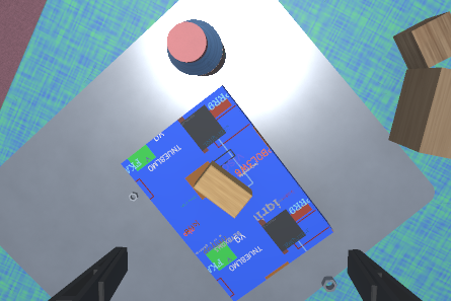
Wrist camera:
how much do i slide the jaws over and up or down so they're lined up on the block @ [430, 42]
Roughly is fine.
right by 204 mm, then up by 129 mm

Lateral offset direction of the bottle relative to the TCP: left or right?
left

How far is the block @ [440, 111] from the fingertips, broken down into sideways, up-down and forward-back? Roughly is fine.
right by 204 mm, then up by 57 mm, then forward by 182 mm

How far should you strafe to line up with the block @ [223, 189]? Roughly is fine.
left by 16 mm

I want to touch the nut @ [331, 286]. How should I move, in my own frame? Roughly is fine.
right by 121 mm, then down by 174 mm, then forward by 252 mm

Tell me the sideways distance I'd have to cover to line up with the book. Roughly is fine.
left by 38 mm

